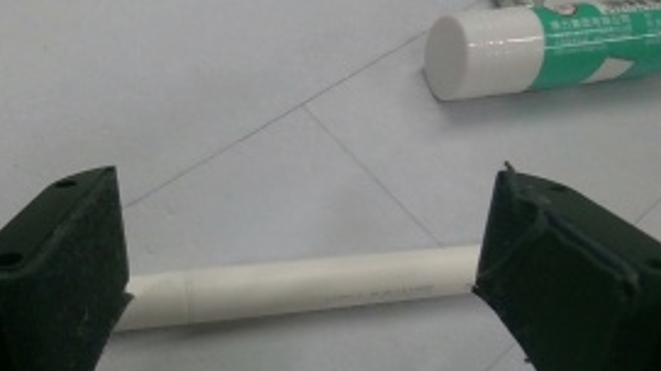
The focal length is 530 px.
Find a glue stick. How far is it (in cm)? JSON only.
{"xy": [510, 50], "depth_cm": 15.5}
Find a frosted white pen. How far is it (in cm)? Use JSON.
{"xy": [228, 294], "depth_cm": 12.9}
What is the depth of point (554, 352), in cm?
8.7
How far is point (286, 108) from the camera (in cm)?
16.5
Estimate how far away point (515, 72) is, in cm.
15.8
